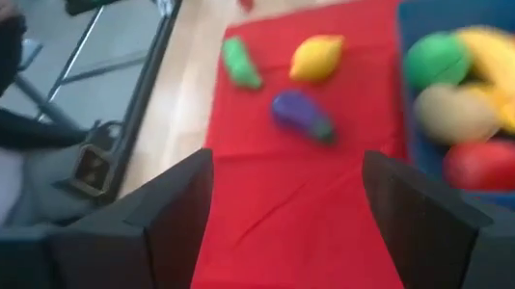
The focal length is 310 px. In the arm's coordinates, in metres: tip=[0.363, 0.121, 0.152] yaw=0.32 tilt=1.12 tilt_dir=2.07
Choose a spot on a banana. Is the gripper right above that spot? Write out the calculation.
Banana: at (507, 62)
Spot straight below the gripper: (353, 278)
Gap right in the picture ≈ 0.150 m
Gap up in the picture ≈ 0.136 m
Picture right, in the arm's axes = (cos(yaw), sin(yaw)) = (cos(0.32), sin(0.32)) = (0.949, 0.315)
Picture up, in the arm's axes = (-sin(yaw), cos(yaw)) = (-0.315, 0.949)
Move = gap right × picture right + gap up × picture up = 0.150 × (0.949, 0.315) + 0.136 × (-0.315, 0.949) = (0.100, 0.176) m
Goal = tip + move = (0.363, 0.121) + (0.100, 0.176) = (0.463, 0.297) m
Length of the move = √(0.100² + 0.176²) = 0.202 m
Lined up (within 0.02 m)? 0.202 ≥ 0.02, so no
